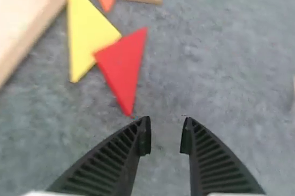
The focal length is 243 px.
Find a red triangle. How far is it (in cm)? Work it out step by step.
Position in the image: (122, 67)
Edges: (98, 65), (139, 72)
Span in pixels = √((139 − 98)² + (72 − 65)²) = 42 px
Real span ≈ 4.3 cm
Depth = focal length × real span / span in pixels = 243 × 4.3 / 42 = 24.9 cm
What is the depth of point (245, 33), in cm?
36.4
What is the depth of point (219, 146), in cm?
10.4
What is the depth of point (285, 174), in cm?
35.9
